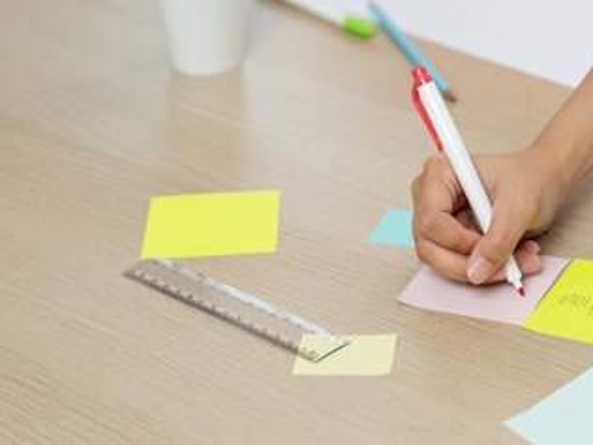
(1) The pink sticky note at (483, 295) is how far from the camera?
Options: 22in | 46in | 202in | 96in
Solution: 46in
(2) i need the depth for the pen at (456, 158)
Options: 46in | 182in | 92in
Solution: 46in
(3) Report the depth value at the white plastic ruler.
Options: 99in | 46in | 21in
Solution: 46in
